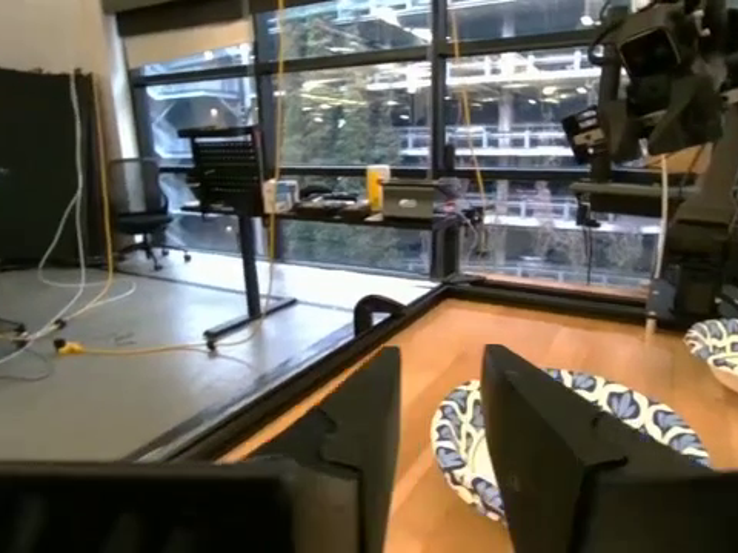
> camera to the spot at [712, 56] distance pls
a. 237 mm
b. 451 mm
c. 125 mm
b
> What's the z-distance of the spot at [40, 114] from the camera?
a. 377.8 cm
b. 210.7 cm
a
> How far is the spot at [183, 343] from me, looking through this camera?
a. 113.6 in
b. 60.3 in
a
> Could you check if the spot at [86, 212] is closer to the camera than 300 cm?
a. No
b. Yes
a
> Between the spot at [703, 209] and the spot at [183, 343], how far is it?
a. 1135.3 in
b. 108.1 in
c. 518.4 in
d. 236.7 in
b
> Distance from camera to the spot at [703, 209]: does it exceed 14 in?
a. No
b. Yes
b
